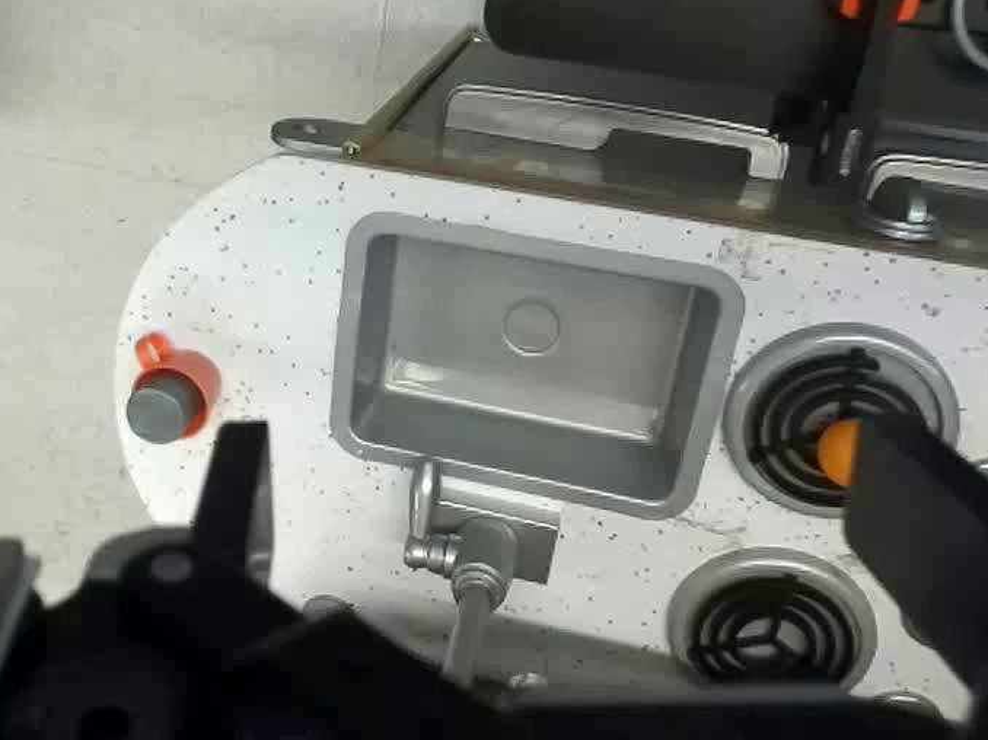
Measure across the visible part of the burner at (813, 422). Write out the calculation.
Real size ≈ 13.0 cm
Edges: (740, 469), (925, 353)
Size in pixels = √((925 - 740)² + (469 - 353)²) = 218 px
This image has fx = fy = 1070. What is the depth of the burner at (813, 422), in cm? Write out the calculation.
Distance = focal length × real size / size in pixels = 1070 × 13.0 / 218 = 63.8 cm
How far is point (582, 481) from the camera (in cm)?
73.8
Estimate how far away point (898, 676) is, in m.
0.734
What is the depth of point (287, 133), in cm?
79.9
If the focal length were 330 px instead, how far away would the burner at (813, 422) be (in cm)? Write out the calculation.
Distance = focal length × real size / size in pixels = 330 × 13.0 / 218 = 19.7 cm
